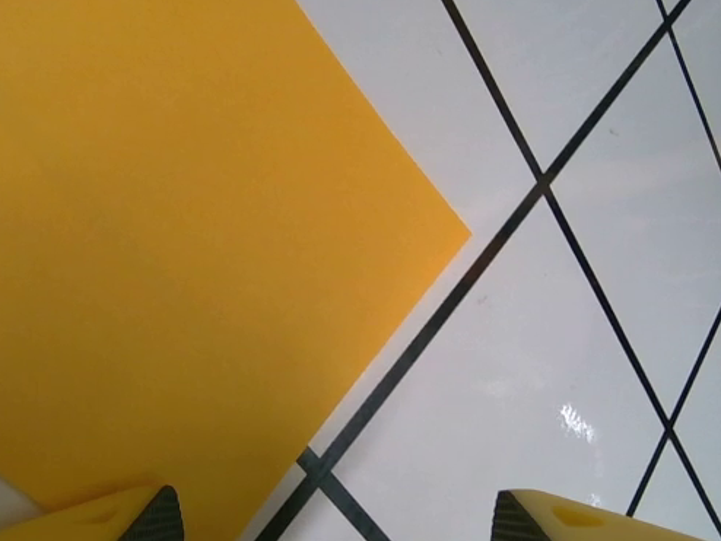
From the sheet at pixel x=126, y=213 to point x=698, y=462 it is twenty-one centimetres.
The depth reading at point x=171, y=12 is ten centimetres.
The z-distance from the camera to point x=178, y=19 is ten centimetres.
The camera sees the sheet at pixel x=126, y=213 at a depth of nine centimetres.
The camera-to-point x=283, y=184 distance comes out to eleven centimetres.
